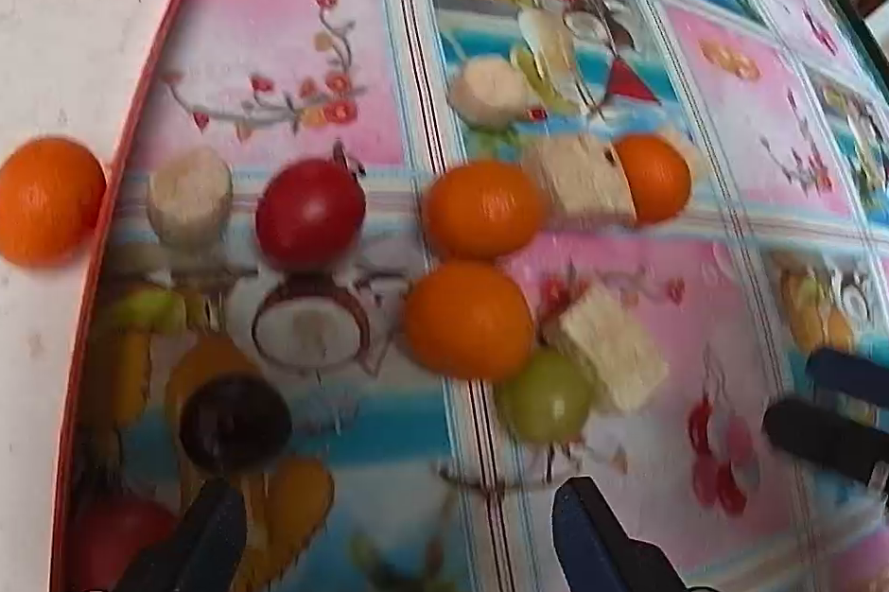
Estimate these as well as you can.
To fit around the green fruit at (545, 404), the fingers should spread 3 cm.
The distance between the lens and the dark fruit at (235, 422) is 13 cm.
distance from the dark fruit at (235, 422) to the green fruit at (545, 404) is roughly 8 cm
Between the red tomato at (113, 528) and the green fruit at (545, 404), the object deeper in the scene is the green fruit.
